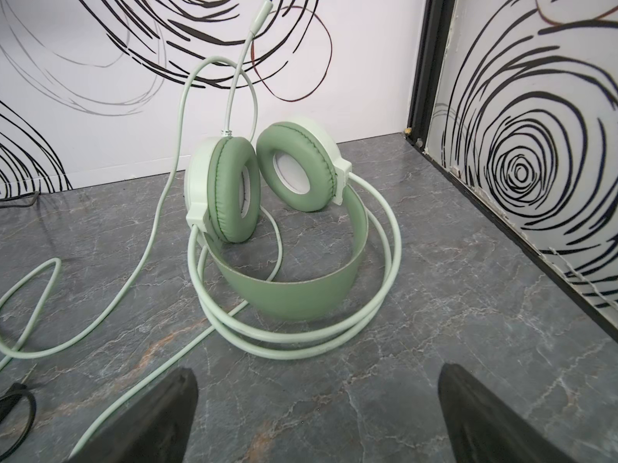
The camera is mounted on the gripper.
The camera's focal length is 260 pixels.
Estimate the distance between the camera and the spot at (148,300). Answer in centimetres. Around 24.9 centimeters.
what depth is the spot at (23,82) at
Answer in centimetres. Around 37.2 centimeters.
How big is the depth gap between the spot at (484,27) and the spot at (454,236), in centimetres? Around 5.5 centimeters.
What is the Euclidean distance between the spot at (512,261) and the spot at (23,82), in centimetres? Around 64.1 centimeters.
